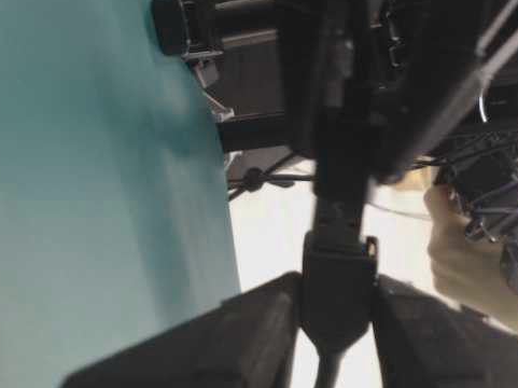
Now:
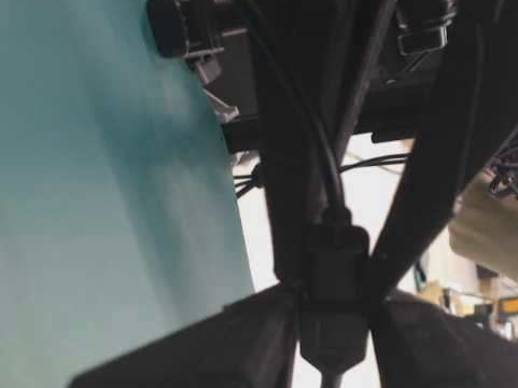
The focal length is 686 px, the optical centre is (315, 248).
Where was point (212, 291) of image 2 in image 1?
[203, 289]
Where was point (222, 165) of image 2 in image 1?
[216, 164]
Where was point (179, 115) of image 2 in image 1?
[177, 113]
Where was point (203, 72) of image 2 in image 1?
[201, 77]
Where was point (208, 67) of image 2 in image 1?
[206, 73]
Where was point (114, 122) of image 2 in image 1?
[116, 113]
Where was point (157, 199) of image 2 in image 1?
[154, 193]
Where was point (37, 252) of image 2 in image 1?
[37, 232]
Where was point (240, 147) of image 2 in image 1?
[233, 147]
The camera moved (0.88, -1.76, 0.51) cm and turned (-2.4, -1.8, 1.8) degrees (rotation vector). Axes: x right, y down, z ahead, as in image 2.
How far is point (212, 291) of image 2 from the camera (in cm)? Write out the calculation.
Match in image 1: (203, 289)
Lens distortion: small
Corrected for the turn = (203, 289) rotated by (2.4, 1.8, -1.8) degrees = (226, 263)
Disparity in y = 263 − 291 = -28 px
Pixels from centre = 263 − 248 = 15 px
Depth = (focal length × move down − pixels from centre × move ahead) ÷ disparity = (686 × (-1.76) − 15 × 0.51) ÷ (-28) = (-1207.36 − 7.65) ÷ (-28) = -1215.01 ÷ (-28) = 43.4 cm
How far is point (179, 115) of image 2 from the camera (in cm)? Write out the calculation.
Match in image 1: (177, 113)
Lens distortion: small
Corrected for the turn = (177, 113) rotated by (2.4, 1.8, -1.8) degrees = (194, 88)
Disparity in y = 88 − 115 = -27 px
Pixels from centre = 88 − 248 = -160 px
Depth = (focal length × move down − pixels from centre × move ahead) ÷ disparity = (686 × (-1.76) − (-160) × 0.51) ÷ (-27) = (-1207.36 − (-81.6)) ÷ (-27) = -1125.76 ÷ (-27) = 41.7 cm
